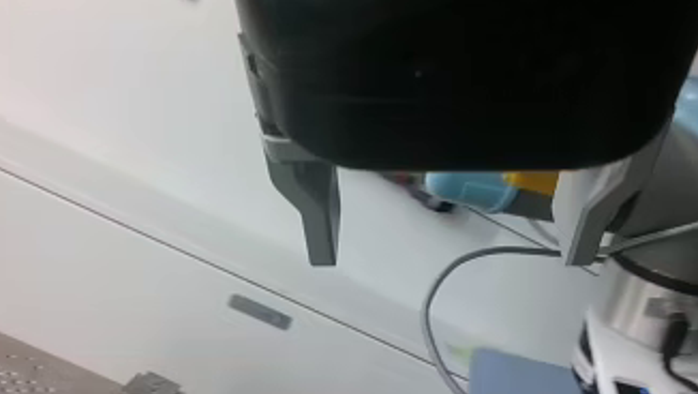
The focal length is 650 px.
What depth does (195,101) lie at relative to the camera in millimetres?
1327

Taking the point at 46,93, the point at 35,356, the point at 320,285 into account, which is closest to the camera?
the point at 35,356

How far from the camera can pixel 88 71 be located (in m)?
1.327

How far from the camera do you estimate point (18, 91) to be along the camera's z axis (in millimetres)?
1338

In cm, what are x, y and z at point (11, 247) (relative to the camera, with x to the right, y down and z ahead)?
(-57.6, 8.8, 116.5)

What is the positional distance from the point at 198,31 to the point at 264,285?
0.517m

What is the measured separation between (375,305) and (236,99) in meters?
0.492

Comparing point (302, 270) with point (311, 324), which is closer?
point (311, 324)

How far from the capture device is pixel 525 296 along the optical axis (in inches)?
51.37

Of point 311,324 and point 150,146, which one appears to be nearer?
point 311,324

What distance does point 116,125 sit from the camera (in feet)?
4.407

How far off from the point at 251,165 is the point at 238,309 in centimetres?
31.7

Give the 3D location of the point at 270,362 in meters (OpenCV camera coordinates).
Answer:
(-0.139, 0.297, 1.165)

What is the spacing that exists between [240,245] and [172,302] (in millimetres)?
178

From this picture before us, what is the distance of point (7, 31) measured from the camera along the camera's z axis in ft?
4.322

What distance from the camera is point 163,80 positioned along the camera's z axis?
4.341 feet

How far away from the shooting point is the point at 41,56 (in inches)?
52.17

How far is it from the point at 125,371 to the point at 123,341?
0.178 feet

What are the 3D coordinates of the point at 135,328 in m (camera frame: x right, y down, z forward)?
(-0.375, 0.233, 1.175)

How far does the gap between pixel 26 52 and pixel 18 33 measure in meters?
0.038

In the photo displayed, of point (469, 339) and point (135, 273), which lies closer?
point (135, 273)

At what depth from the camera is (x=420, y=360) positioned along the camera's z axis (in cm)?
116.6

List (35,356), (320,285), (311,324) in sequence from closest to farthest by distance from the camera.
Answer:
1. (35,356)
2. (311,324)
3. (320,285)
